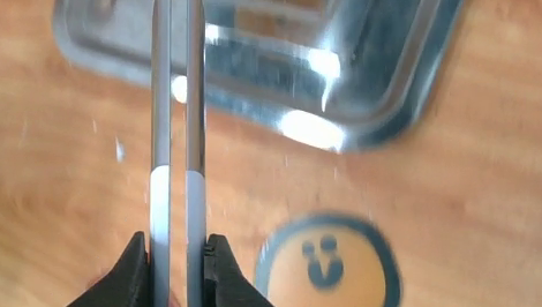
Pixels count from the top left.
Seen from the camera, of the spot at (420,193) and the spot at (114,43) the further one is the spot at (114,43).
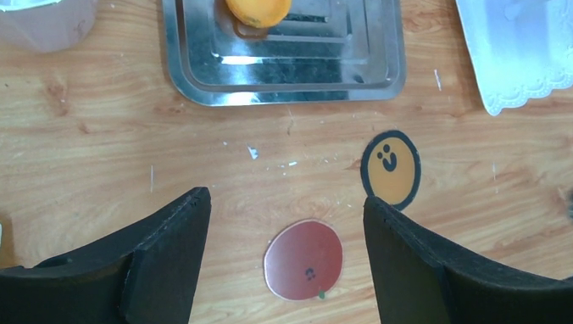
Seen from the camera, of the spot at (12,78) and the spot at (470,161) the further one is the spot at (470,161).
